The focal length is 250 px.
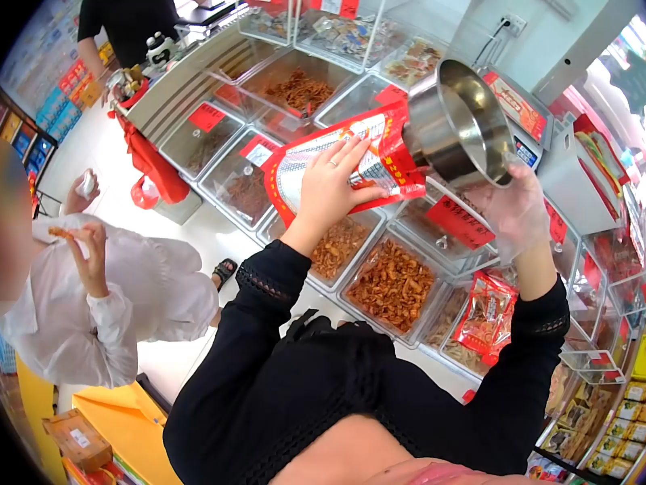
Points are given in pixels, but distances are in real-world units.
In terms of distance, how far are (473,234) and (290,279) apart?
1.430 feet

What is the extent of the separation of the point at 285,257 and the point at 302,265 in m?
0.035

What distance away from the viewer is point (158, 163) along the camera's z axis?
84.6 centimetres

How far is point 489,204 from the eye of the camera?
0.262 m

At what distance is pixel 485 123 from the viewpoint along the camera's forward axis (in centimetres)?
25.1

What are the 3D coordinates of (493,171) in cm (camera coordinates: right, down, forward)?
(22.3, -9.4, 26.3)

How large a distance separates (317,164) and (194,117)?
814 mm

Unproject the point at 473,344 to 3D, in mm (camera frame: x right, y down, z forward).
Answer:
(446, 312, 607)

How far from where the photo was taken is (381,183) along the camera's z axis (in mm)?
323

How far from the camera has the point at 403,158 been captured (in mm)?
276

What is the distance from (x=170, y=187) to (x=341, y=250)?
2.753 ft

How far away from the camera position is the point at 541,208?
19.9 cm

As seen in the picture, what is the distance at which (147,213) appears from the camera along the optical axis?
1064 mm

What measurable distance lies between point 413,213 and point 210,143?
92.3cm

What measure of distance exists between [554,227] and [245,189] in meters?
1.117

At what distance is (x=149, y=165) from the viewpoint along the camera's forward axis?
851 mm

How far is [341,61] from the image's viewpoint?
65.3 centimetres

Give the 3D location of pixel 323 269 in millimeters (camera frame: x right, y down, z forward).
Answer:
(1, 91, 853)
